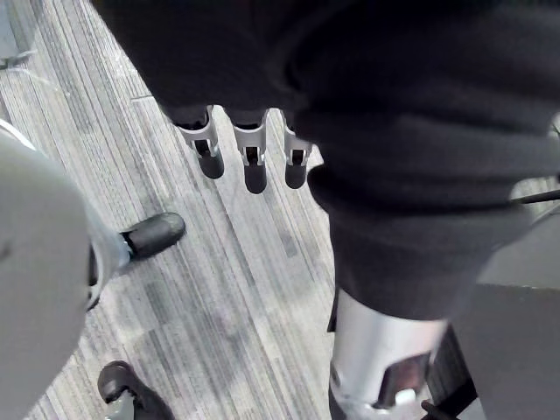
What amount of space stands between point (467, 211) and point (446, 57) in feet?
0.100

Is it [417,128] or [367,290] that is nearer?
[417,128]

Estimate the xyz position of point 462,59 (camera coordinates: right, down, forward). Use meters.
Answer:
(0.027, -0.025, 0.042)

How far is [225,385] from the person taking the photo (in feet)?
1.917

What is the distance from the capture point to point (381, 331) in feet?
0.249

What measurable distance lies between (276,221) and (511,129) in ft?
1.976

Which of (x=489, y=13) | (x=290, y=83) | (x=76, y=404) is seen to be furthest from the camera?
(x=76, y=404)

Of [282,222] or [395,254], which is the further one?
[282,222]

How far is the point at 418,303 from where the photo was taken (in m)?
0.069

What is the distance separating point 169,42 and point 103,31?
2.299 feet

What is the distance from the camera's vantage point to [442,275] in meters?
0.064

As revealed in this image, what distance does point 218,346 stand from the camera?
585 mm

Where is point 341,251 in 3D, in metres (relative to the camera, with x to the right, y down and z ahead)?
(0.015, 0.009, 0.075)

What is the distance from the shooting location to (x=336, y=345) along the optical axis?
9.4 centimetres

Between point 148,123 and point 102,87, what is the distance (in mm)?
109

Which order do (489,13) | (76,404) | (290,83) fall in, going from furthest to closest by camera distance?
(76,404) → (290,83) → (489,13)

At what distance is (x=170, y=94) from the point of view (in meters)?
0.077

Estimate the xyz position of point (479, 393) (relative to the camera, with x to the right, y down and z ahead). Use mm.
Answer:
(403, 366, 556)

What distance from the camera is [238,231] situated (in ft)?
2.017

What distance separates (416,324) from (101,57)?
72.9cm

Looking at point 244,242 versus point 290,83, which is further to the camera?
point 244,242

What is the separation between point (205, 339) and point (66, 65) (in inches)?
24.77

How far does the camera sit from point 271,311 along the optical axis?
2.059 feet
